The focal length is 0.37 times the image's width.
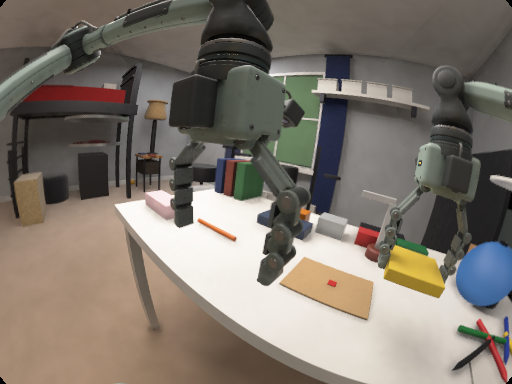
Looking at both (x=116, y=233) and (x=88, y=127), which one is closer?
(x=116, y=233)

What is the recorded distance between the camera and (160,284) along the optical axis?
3.745 ft

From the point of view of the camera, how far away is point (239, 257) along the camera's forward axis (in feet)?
1.467

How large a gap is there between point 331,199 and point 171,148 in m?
3.669

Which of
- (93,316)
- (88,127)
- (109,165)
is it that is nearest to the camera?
(93,316)

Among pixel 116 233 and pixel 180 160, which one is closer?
pixel 180 160

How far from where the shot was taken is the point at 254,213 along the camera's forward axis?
766 millimetres

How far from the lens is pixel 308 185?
110.95 inches

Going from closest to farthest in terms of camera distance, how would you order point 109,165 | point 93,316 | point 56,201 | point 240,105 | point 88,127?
point 240,105 < point 93,316 < point 56,201 < point 88,127 < point 109,165

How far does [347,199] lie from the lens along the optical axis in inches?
98.11

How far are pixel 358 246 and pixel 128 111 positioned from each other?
10.277 ft

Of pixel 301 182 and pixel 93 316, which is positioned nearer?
pixel 93 316

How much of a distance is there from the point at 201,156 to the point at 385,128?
3.653 metres

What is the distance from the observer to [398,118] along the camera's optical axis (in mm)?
1906

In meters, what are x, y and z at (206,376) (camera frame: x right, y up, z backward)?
(-0.234, -0.872, -0.574)

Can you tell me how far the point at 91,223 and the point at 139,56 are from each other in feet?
10.828

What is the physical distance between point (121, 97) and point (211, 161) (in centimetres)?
228.5

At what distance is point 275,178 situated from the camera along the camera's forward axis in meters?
0.124

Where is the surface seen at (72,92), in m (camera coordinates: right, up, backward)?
(-2.485, 1.348, -1.446)

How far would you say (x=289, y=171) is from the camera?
1.786m

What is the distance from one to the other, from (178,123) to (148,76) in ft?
14.565

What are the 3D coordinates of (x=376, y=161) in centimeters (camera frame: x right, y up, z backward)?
(162.5, 41.1, -218.7)

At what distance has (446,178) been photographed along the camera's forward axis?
0.418 feet
